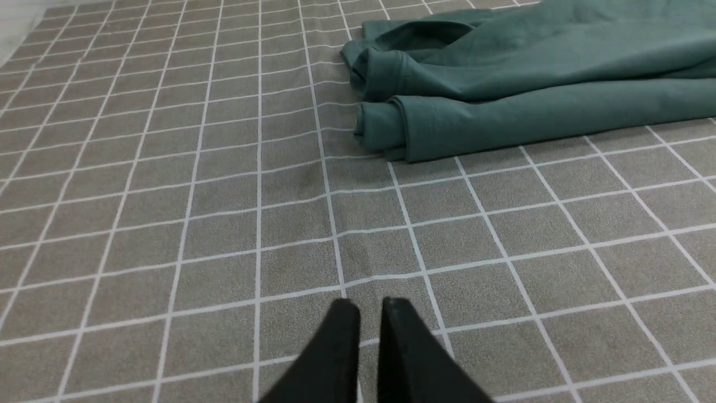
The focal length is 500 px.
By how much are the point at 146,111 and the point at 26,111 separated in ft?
0.38

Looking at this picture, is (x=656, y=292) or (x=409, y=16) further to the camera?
(x=409, y=16)

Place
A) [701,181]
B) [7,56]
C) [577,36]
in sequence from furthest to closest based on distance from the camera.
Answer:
[7,56] → [577,36] → [701,181]

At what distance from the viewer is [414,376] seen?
0.266ft

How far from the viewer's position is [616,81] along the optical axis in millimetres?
369

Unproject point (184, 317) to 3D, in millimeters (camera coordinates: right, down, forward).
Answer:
(-96, 60, 277)

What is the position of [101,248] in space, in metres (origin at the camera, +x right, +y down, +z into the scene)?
(-0.164, 0.026, 0.322)

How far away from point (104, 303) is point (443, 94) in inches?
10.25

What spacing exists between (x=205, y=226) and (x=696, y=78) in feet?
1.21

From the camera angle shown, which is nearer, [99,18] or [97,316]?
[97,316]

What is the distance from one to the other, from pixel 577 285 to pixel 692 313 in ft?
0.18

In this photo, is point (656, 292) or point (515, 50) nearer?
point (656, 292)

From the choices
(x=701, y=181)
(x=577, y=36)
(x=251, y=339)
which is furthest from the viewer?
(x=577, y=36)

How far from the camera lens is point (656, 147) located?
1.160 ft

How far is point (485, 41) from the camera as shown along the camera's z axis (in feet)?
1.43

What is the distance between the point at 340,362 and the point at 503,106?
0.30 meters

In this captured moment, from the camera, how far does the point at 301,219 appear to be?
1.071ft

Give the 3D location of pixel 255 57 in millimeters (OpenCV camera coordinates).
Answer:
(-106, -152, 512)

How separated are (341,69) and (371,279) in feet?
0.84

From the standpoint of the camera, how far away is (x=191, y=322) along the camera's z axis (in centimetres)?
27.3

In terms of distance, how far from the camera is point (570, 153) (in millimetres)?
356

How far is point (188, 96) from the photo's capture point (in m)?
0.46

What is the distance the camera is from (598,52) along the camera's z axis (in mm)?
395
